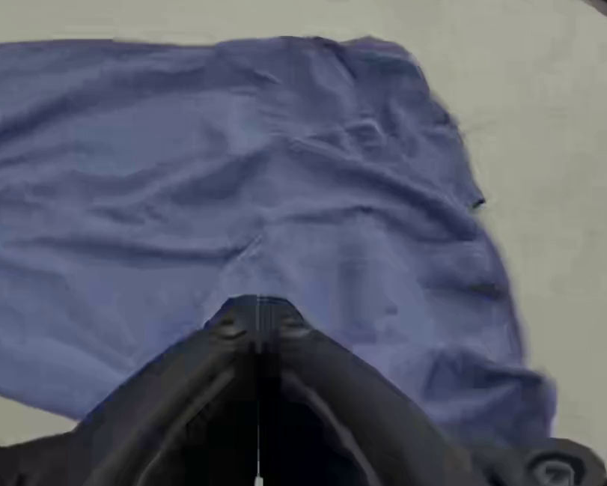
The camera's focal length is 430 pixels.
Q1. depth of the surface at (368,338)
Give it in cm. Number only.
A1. 26.1

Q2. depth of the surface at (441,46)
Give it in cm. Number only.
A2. 53.3

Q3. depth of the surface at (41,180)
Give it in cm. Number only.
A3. 30.5

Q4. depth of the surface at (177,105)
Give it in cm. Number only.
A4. 37.7

